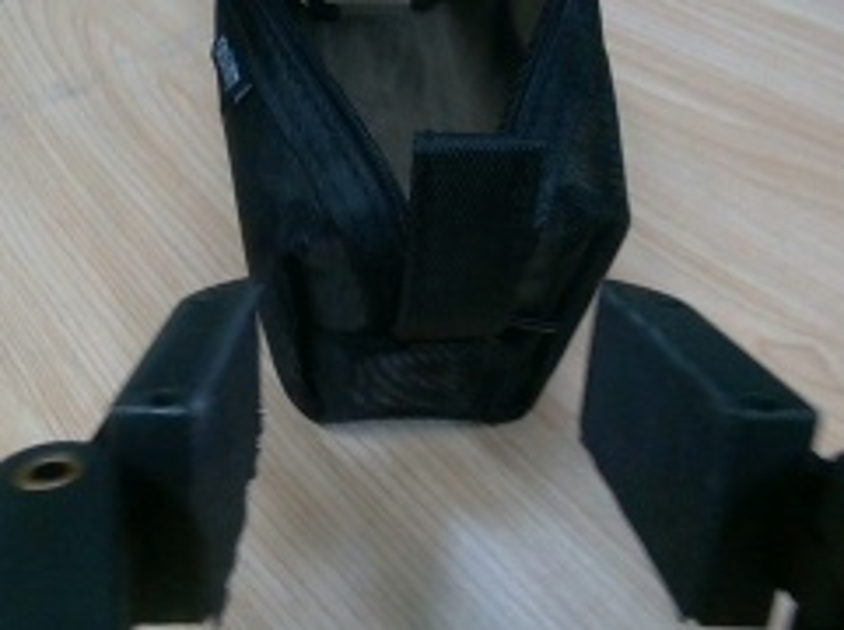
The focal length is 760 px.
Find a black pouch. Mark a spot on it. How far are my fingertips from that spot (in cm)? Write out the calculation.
Where the fingertips would meet: pixel (409, 351), depth ~ 11.2 cm
Black pouch: pixel (502, 187), depth ~ 11.3 cm
Forward = object depth - fingertip depth = 11.3 - 11.2 = 0.1 cm
Right of the fingertips ~ 1.4 cm
Down from the fingertips ~ -2.4 cm
Distance = sqrt(forward**2 + right**2 + down**2) = sqrt(0.1**2 + 1.4**2 + (-2.4)**2) = 2.8 cm
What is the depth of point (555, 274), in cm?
13.8
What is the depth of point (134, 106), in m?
0.259
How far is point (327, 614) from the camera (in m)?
0.146
